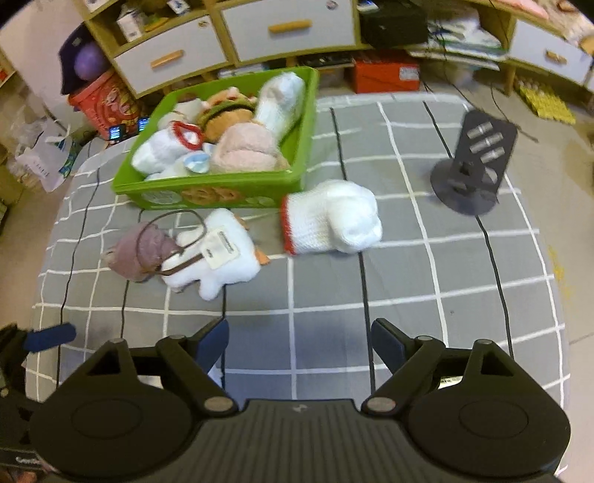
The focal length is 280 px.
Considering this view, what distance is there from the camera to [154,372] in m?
0.081

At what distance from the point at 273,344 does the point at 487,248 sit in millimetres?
242

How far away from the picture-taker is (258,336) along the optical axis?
0.842ft

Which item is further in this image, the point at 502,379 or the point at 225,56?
the point at 225,56

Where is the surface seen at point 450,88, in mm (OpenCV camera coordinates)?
(576, -643, 787)

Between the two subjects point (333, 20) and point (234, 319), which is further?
point (333, 20)

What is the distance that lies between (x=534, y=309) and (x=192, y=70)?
1.027 meters

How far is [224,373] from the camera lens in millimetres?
246

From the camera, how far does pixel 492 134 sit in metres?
0.190

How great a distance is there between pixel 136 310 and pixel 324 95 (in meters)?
0.893

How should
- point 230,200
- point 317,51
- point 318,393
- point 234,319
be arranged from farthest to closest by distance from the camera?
1. point 317,51
2. point 230,200
3. point 234,319
4. point 318,393

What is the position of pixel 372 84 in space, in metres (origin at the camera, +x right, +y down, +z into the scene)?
(0.249, -0.588, 0.781)

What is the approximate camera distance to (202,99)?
37.5cm

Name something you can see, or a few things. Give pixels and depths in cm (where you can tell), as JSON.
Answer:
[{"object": "red box", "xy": [386, 73], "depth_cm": 73.5}, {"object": "beige floor", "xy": [549, 178]}]

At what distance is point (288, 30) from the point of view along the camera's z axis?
1.987 feet

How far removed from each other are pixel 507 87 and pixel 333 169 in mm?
1074

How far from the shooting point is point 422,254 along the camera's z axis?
25.7 cm

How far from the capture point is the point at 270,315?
26.3cm
